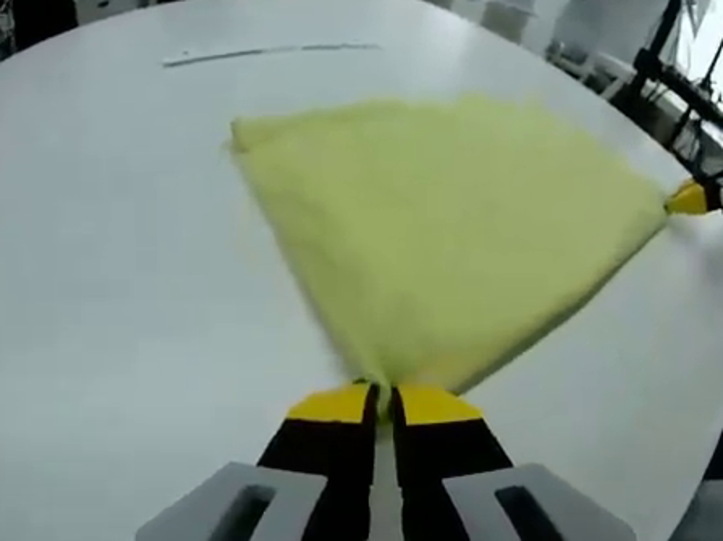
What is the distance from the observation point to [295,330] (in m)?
0.145

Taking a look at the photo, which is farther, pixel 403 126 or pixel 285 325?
pixel 403 126

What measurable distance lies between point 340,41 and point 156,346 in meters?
0.447

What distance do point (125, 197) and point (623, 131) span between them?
64.4cm

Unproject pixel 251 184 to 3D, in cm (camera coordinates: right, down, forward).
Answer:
(-6.7, -5.1, 19.7)

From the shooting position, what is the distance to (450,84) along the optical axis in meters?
0.349

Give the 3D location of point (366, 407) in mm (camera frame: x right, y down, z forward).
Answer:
(1, 43, 101)

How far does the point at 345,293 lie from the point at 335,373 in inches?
1.52

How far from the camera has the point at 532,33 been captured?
281.0 centimetres

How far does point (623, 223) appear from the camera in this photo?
8.96 inches

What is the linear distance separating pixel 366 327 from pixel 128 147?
22.8 cm

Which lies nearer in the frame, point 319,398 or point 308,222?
point 319,398

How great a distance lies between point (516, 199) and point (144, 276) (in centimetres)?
23.5

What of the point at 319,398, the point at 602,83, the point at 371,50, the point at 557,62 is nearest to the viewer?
the point at 319,398

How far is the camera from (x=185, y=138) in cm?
22.3

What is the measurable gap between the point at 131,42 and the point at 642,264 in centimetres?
74.3

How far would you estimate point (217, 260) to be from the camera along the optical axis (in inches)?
6.34

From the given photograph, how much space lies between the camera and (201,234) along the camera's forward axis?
170 mm

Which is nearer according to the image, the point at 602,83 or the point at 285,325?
the point at 285,325

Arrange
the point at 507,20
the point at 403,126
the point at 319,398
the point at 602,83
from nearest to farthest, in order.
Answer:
the point at 319,398 < the point at 403,126 < the point at 602,83 < the point at 507,20

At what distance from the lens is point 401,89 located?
0.315 metres

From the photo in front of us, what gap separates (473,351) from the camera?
0.144 metres

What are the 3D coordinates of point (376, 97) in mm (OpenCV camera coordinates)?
(12, -162, 293)
